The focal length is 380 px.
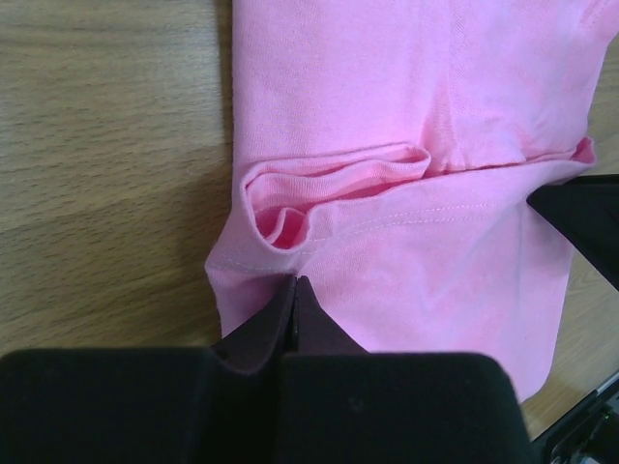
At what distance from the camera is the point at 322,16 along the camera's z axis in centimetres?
12.7

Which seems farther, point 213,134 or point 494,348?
point 494,348

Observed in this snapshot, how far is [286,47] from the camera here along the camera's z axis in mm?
124

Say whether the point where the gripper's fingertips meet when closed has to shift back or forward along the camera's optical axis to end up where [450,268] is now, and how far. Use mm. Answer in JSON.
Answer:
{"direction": "forward", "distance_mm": 43}

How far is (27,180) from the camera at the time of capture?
0.333 ft

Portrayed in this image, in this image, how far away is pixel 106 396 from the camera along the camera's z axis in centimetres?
3.1

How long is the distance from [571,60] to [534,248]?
107 millimetres

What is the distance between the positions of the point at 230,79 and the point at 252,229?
4.9 centimetres

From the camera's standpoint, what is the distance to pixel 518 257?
0.740ft

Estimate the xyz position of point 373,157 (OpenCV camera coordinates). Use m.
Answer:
(0.025, -0.032, 0.151)

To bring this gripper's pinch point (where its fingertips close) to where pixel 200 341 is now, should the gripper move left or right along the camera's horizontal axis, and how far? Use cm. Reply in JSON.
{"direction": "left", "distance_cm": 3.6}

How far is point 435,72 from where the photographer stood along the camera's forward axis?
158 millimetres

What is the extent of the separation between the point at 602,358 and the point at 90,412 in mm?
539

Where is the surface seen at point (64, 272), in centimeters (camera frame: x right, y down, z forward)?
(-7.5, 1.1, 11.3)

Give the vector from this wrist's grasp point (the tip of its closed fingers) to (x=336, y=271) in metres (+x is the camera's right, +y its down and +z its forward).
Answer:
(0.016, -0.005, 0.007)

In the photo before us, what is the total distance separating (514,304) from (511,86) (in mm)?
132

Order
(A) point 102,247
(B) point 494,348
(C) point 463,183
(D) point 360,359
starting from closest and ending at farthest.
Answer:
(D) point 360,359 < (A) point 102,247 < (C) point 463,183 < (B) point 494,348

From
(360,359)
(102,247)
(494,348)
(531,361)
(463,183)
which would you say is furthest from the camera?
(531,361)

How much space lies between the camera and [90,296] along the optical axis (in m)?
0.119

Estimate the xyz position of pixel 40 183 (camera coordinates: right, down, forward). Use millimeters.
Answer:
(-75, -15, 103)

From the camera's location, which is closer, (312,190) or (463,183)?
(312,190)

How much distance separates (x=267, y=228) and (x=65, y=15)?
8.2 cm

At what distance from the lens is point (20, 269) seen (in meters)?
0.107

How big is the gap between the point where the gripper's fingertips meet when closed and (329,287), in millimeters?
15

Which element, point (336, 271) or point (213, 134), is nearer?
point (213, 134)

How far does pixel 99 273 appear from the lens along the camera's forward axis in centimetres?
11.8
